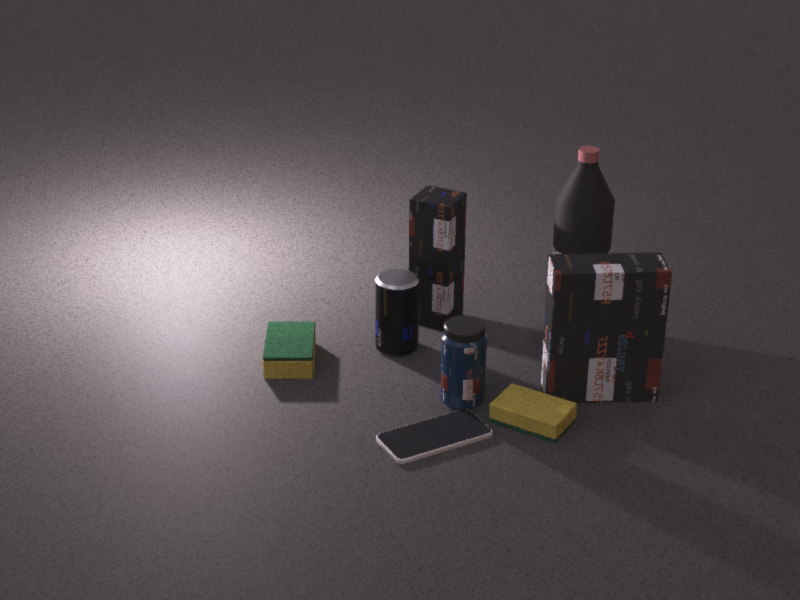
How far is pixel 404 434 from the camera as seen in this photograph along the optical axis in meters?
1.849

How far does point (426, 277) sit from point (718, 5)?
2126 mm

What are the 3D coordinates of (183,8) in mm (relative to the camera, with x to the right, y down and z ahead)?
(-610, -821, 3796)

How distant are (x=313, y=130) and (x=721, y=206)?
897 millimetres

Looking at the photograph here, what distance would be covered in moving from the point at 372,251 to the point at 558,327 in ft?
1.930

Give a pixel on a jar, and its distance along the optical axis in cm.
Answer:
[463,362], 187.8 cm

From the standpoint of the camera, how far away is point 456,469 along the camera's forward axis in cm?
179.0

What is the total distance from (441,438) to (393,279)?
289mm

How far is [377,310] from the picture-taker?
6.669ft

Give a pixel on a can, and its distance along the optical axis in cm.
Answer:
(396, 312), 201.4 cm

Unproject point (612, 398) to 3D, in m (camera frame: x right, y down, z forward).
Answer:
(0.306, 0.142, 1.938)

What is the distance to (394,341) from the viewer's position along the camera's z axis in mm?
2037

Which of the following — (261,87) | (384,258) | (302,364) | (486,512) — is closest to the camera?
(486,512)

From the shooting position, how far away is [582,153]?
6.459 feet

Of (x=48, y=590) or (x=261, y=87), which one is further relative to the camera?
(x=261, y=87)

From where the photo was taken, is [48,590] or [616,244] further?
[616,244]

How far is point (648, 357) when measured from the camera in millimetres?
1910

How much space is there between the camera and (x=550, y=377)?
1916 millimetres

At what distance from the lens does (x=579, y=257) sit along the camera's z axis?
1887 millimetres
